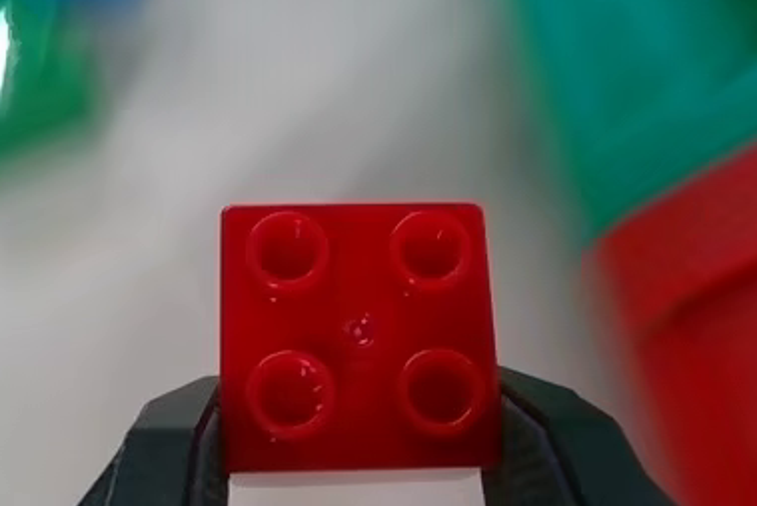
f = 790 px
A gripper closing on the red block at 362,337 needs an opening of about 3.2 cm.
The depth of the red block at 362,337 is 9.2 cm.
